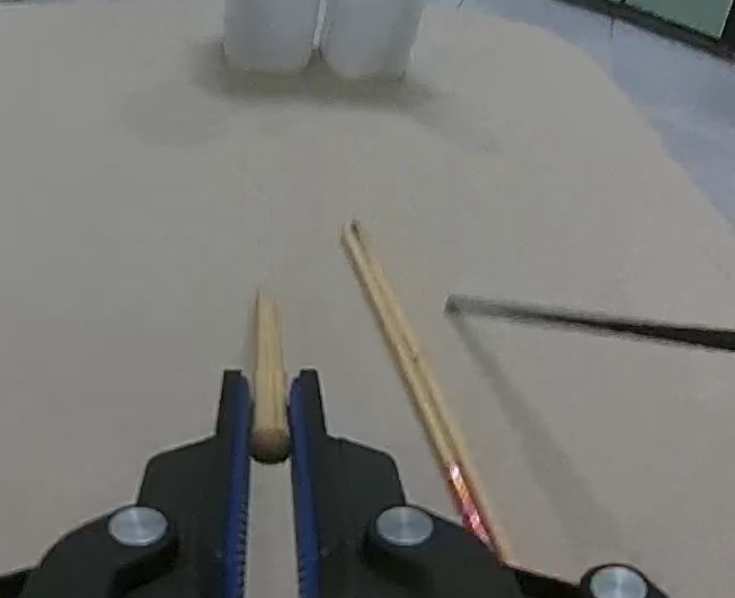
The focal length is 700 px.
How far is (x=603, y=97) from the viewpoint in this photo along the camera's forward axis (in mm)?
557

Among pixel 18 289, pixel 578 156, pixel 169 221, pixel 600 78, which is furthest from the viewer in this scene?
pixel 600 78

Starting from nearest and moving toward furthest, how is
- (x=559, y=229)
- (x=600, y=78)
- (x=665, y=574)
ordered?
(x=665, y=574), (x=559, y=229), (x=600, y=78)

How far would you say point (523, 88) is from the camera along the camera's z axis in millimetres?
536

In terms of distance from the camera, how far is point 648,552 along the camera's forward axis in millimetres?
272

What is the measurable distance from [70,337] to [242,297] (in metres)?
0.086

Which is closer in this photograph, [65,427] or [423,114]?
[65,427]

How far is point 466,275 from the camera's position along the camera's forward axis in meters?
0.373

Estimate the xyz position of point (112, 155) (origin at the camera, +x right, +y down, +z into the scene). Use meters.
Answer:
(-0.153, -0.086, 0.392)

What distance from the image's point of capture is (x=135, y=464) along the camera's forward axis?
0.263 m

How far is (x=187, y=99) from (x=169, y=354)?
216 mm

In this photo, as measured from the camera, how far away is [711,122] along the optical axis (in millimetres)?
1702

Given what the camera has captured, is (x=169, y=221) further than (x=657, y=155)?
No

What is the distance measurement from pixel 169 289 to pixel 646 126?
41.4cm

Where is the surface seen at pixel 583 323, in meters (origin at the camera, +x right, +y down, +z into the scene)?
(0.117, 0.015, 0.362)

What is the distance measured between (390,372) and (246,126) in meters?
0.205

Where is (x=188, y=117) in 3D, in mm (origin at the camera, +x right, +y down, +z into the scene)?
(-116, -118, 431)

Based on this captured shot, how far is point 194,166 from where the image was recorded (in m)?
0.397

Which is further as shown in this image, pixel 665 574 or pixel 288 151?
pixel 288 151

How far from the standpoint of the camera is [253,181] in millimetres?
397

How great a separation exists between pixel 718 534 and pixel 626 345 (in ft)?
0.380

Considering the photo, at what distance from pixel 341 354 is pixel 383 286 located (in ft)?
0.162

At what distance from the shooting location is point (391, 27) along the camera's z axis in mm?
472
